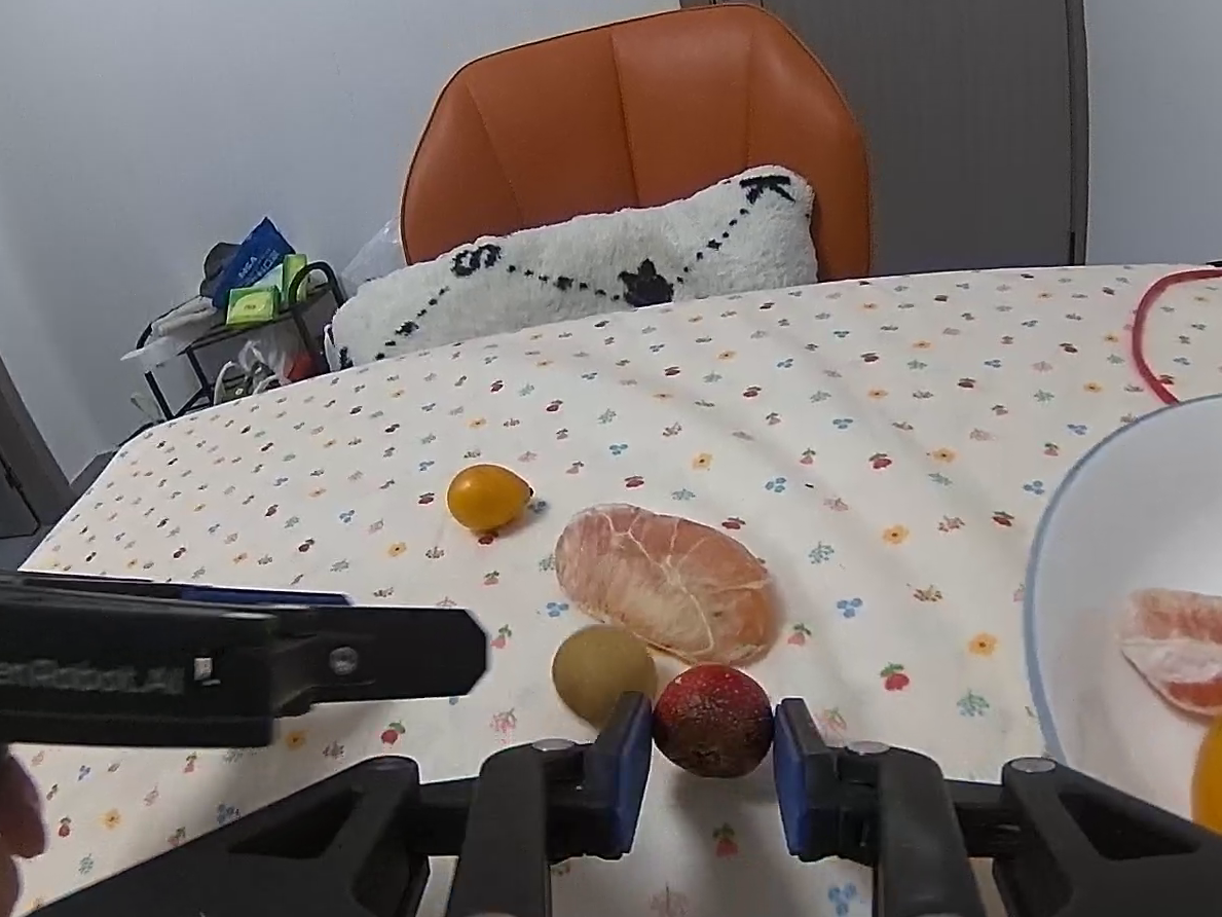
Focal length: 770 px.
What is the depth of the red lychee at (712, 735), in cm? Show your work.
Real size ~ 2.1 cm
Opposite edges: (711, 777), (716, 664)
Size in pixels = sqrt((716 - 711)**2 + (777 - 664)**2) = 113 px
Depth = focal length * real size / size in pixels = 770 * 2.1 / 113 = 14.3 cm
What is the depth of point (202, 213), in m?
1.622
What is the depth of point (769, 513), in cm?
24.9
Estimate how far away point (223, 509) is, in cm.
32.4
